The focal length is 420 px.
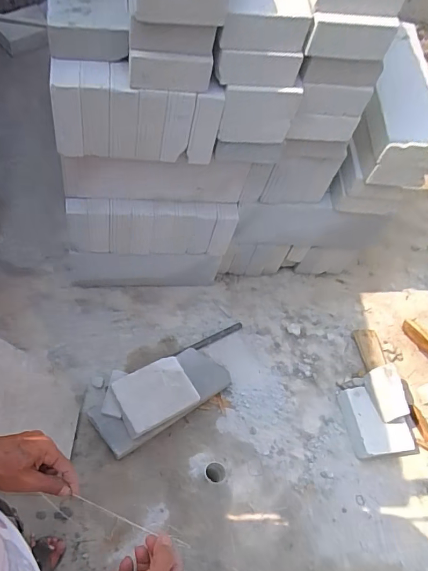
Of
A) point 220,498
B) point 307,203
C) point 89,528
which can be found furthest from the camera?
point 307,203

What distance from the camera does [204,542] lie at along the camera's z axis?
4.091 ft

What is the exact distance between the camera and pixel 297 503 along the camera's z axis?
1.394 m

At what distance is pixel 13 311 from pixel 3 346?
317 mm

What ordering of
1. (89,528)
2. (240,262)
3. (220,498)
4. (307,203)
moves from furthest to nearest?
(240,262)
(307,203)
(220,498)
(89,528)

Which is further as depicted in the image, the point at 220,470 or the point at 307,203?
the point at 307,203

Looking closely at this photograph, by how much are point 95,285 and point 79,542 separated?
3.240 ft

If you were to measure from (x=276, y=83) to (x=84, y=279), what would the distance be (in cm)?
92.6

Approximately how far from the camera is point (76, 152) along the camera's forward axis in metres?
1.284

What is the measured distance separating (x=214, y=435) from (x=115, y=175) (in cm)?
92.3

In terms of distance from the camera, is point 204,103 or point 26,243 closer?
point 204,103

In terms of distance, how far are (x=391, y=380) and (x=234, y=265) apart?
733 mm

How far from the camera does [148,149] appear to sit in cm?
130.9

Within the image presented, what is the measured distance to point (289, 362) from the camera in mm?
1733

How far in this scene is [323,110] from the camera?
133.9cm

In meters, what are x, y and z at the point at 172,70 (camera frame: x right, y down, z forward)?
(-0.117, -0.480, 1.179)

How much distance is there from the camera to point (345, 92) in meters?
1.313

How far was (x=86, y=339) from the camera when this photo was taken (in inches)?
63.55

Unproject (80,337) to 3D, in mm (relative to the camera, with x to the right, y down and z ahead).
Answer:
(-530, 215, 1610)

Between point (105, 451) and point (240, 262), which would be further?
point (240, 262)

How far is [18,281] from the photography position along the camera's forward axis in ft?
5.263

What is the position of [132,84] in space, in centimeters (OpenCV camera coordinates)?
(-21.6, -46.3, 119.2)

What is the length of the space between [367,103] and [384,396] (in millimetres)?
909
